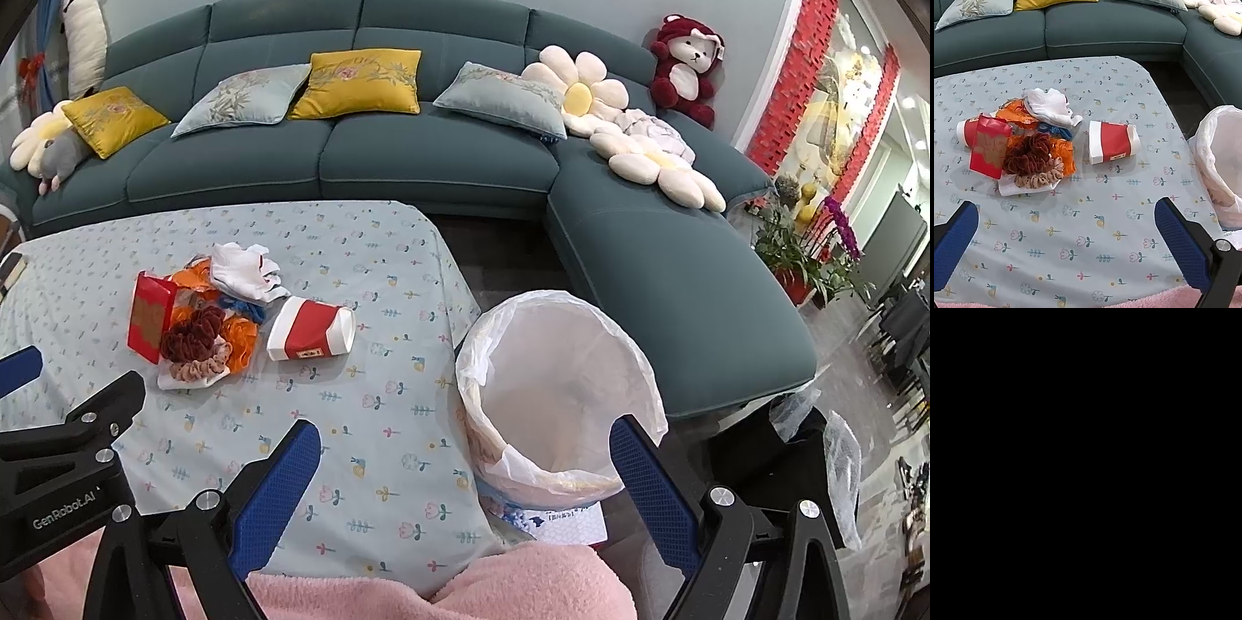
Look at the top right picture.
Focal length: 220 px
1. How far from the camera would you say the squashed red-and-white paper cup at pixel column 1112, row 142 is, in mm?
approximately 365 millimetres
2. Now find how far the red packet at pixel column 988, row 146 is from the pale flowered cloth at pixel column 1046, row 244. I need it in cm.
approximately 16.9 centimetres
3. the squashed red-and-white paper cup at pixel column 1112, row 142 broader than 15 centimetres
no
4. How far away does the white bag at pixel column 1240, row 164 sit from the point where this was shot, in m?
approximately 0.450 metres
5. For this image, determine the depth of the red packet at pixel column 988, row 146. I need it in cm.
approximately 31.8 centimetres
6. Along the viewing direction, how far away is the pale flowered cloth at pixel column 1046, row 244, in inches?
approximately 11.5 inches
